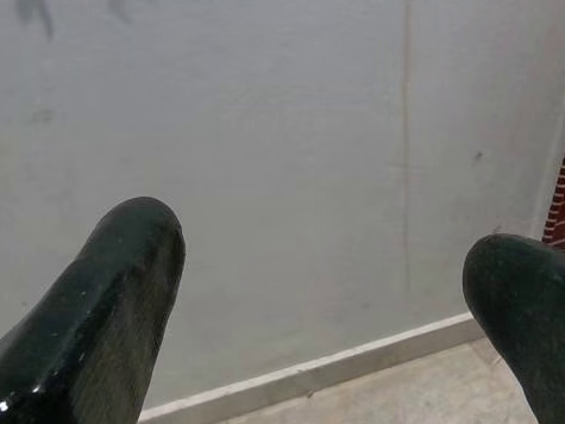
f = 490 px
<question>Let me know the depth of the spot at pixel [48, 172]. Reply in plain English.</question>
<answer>The spot at pixel [48, 172] is at a depth of 62.3cm.</answer>
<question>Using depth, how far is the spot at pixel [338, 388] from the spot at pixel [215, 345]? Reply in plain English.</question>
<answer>The spot at pixel [338, 388] and the spot at pixel [215, 345] are 29.9cm apart.</answer>
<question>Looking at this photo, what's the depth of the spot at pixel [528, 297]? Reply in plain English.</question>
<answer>The z-distance from the camera to the spot at pixel [528, 297] is 8.2cm.</answer>
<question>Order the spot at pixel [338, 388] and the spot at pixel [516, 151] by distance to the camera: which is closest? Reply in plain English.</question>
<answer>Measured from the camera, the closer of the spot at pixel [338, 388] and the spot at pixel [516, 151] is the spot at pixel [516, 151].</answer>
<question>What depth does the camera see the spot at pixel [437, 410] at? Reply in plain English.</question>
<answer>From the lens, the spot at pixel [437, 410] is about 94.2cm away.</answer>
